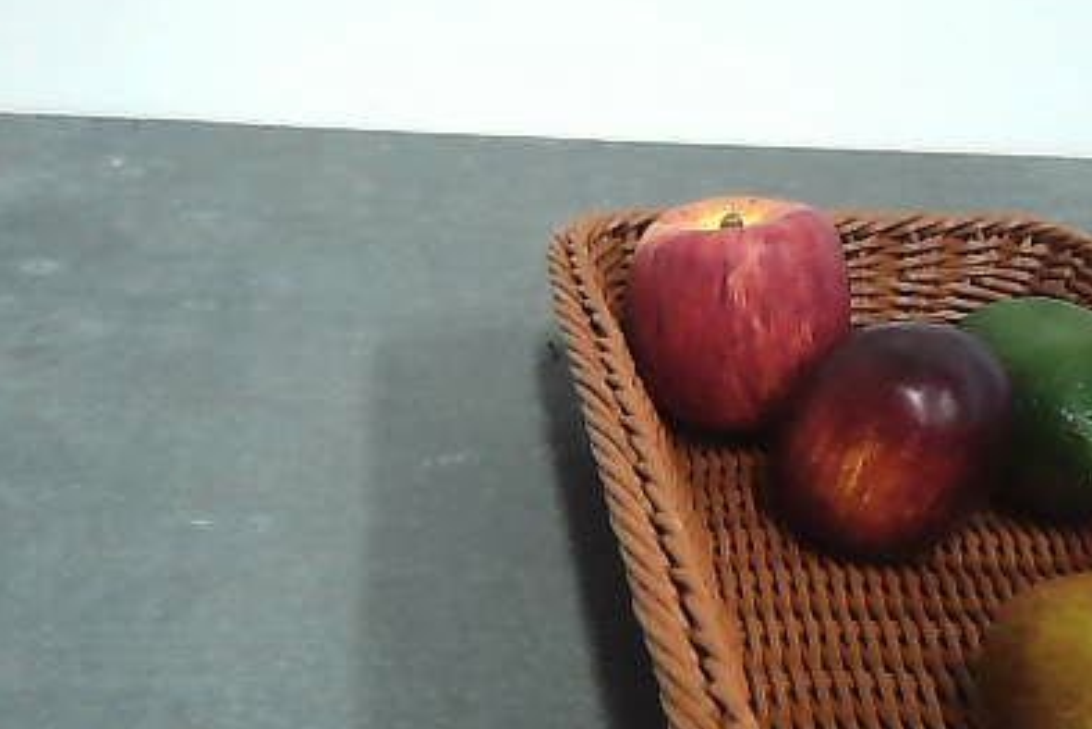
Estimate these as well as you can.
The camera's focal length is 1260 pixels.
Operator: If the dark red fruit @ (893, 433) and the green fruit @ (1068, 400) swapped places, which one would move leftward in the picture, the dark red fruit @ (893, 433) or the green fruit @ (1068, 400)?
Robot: the green fruit
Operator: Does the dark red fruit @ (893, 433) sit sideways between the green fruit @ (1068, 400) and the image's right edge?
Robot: no
